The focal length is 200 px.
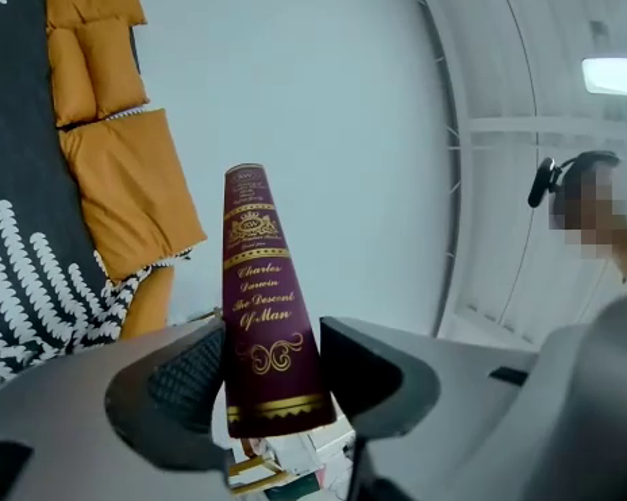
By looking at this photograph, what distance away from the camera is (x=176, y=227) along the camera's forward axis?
62.9 cm

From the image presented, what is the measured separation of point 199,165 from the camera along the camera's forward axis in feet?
2.447

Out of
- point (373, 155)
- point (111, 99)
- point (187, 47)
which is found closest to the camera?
point (111, 99)

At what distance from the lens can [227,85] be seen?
2.214ft

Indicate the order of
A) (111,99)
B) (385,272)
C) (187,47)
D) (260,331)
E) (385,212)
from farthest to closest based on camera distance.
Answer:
(385,272), (385,212), (187,47), (111,99), (260,331)

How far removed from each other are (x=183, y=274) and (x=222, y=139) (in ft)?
2.221

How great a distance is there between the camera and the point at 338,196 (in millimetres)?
1157

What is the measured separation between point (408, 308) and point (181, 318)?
2.058 metres

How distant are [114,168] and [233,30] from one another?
866 mm

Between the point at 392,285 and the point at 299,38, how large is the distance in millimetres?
1891

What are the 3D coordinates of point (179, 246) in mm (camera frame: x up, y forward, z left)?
(1, 653, 494)

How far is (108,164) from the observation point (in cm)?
38.9

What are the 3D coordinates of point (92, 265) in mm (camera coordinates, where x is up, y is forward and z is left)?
(-71, 365, 593)

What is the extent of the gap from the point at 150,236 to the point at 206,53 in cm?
86.1

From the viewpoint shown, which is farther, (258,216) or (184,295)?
(184,295)

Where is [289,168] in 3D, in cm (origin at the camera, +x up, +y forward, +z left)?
(41.1, 95.4, 11.0)

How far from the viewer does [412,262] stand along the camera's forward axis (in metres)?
1.831

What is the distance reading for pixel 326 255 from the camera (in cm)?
126.0

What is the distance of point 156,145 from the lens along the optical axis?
0.508m

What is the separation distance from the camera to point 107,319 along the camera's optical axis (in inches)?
13.20

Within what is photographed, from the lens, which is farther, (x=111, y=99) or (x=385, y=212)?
(x=385, y=212)

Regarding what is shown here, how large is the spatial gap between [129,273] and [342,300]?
4.252 ft

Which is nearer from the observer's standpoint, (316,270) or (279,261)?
(279,261)
